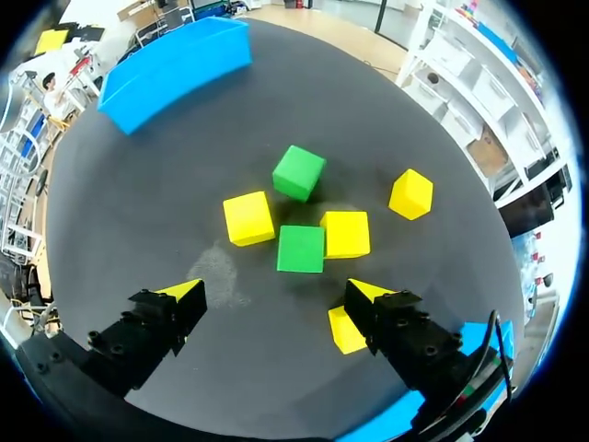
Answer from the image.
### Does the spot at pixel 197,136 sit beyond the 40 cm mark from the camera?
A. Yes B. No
B

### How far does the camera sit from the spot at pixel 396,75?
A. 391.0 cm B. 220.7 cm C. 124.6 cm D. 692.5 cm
C

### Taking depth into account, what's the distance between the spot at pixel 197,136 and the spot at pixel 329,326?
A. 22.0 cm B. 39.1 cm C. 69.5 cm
A

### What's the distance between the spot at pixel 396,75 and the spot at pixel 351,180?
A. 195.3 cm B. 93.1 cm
A

